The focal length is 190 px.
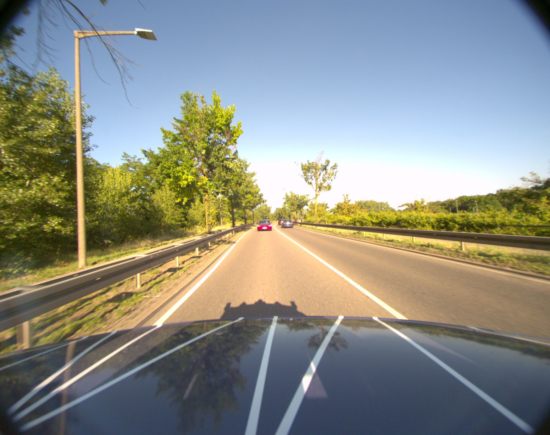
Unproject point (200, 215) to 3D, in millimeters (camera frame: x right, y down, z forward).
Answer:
(-11830, -723, 30237)

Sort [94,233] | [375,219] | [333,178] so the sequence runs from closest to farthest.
[94,233]
[375,219]
[333,178]

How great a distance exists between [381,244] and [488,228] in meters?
4.84

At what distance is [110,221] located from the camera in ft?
39.9

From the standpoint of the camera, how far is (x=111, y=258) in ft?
28.8

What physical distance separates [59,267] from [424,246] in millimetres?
15098

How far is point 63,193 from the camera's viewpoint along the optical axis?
891 cm

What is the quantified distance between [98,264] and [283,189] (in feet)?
144

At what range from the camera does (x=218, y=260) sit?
7923mm

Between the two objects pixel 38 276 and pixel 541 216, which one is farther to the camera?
pixel 541 216

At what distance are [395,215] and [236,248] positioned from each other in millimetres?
13810

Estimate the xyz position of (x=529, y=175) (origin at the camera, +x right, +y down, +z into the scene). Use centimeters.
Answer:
(1186, -205, 905)

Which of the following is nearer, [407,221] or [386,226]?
[407,221]

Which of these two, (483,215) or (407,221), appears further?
(407,221)

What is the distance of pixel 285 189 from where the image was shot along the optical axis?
49481 millimetres

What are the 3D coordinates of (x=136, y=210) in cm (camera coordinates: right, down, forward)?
(-1172, -75, 1622)

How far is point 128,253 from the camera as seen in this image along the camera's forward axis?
10.6m

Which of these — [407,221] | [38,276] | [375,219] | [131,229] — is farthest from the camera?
[375,219]

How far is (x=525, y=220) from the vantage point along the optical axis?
323 inches

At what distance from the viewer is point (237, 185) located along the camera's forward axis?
78.1ft

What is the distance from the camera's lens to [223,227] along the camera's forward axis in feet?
124

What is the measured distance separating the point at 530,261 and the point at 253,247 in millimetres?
10074

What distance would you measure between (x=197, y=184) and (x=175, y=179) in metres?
1.83
